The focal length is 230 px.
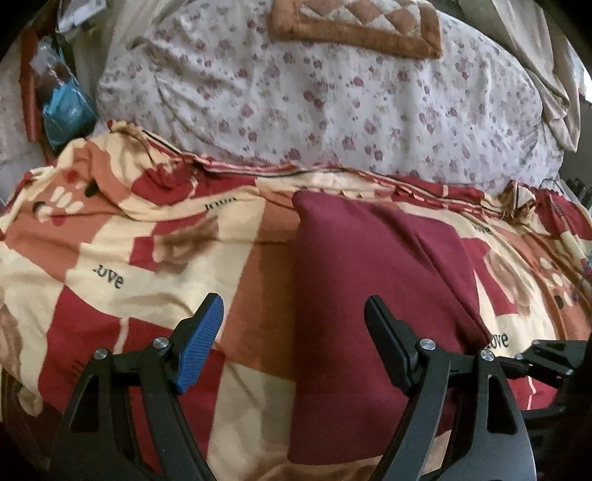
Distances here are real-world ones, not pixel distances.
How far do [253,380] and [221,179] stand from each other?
367mm

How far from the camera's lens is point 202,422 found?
137 mm

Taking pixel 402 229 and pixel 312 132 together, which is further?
pixel 312 132

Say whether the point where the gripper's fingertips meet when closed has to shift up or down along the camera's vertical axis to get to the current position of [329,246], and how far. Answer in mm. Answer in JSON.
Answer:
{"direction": "up", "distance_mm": 31}

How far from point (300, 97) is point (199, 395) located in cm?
51.3

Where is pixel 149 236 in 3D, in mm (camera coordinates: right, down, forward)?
(-206, -8, 282)

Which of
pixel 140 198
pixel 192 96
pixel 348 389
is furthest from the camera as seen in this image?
pixel 192 96

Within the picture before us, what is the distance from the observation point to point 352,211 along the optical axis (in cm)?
23.8

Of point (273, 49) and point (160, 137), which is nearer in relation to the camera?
point (273, 49)

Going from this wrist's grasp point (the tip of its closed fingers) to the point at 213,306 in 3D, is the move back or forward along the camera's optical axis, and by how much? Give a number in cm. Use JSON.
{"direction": "back", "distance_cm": 2.9}

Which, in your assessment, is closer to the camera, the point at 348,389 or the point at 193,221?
the point at 348,389

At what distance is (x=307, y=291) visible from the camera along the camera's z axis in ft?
0.583

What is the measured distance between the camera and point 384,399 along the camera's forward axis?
0.111 meters

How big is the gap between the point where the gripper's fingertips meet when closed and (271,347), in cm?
8.3

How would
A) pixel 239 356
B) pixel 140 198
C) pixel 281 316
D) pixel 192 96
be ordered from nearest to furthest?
pixel 239 356 < pixel 281 316 < pixel 140 198 < pixel 192 96

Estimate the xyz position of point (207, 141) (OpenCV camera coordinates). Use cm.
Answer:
(-18.3, -21.6, 43.2)

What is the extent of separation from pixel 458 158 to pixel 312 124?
35.3cm

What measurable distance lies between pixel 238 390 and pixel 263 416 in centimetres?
3.2

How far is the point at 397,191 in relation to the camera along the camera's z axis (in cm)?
40.8

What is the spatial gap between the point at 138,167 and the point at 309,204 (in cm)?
34.5

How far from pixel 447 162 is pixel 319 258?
445 mm

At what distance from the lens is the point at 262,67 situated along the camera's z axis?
0.392m

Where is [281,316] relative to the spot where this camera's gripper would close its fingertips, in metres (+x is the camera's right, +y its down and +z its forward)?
(-0.011, 0.036, 0.081)

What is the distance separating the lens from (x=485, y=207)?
41.1 cm

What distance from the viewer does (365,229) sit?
21.5 centimetres

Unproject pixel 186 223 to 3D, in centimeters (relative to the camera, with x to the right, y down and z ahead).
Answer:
(-16.7, -2.9, 32.9)

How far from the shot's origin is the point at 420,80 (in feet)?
1.177
